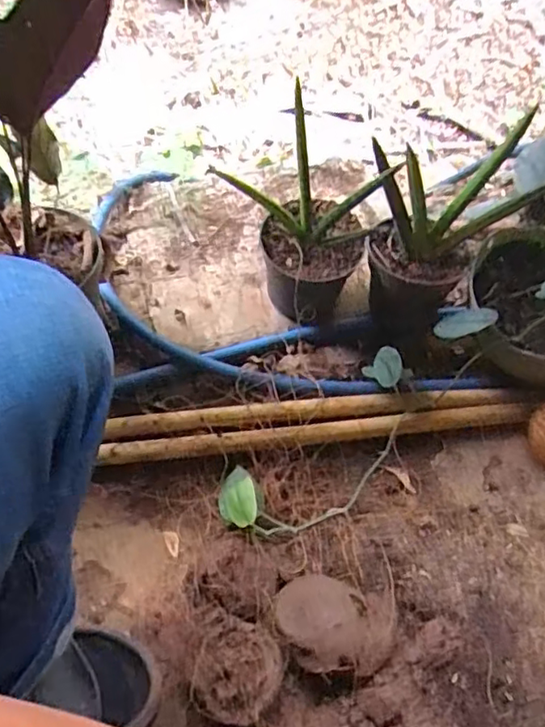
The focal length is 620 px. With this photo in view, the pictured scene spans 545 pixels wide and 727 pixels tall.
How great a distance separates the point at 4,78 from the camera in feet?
1.849

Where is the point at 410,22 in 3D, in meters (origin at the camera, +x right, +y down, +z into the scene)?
(0.406, -1.002, 1.828)

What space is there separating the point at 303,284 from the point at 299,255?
3.4 centimetres

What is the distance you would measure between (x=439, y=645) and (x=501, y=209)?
18.25 inches

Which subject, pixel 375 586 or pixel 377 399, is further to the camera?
pixel 377 399

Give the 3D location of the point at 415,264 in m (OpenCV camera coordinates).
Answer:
(0.173, -0.119, 0.747)

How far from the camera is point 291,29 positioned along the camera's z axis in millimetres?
1802

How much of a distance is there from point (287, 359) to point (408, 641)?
1.168ft

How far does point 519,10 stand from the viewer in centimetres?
187.7

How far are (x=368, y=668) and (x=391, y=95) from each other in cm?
151.5

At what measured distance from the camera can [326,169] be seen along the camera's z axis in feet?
3.236

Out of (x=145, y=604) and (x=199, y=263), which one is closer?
(x=145, y=604)

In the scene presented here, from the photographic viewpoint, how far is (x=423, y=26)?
71.80 inches

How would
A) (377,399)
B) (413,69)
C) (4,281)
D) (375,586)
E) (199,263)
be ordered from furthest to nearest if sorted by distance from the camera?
(413,69) > (199,263) > (377,399) > (375,586) > (4,281)

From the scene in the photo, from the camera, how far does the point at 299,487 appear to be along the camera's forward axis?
2.150 feet

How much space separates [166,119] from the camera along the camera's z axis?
1.590 metres

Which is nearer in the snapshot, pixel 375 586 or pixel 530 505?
pixel 375 586

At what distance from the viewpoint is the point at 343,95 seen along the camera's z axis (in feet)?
5.407

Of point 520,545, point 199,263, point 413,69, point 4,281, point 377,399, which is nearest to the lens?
point 4,281

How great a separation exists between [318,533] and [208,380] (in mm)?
228

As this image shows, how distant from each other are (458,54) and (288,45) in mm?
488

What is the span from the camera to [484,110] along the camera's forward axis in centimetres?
163.8

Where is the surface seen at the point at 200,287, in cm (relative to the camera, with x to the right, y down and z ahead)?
(-9.7, -10.2, 83.2)
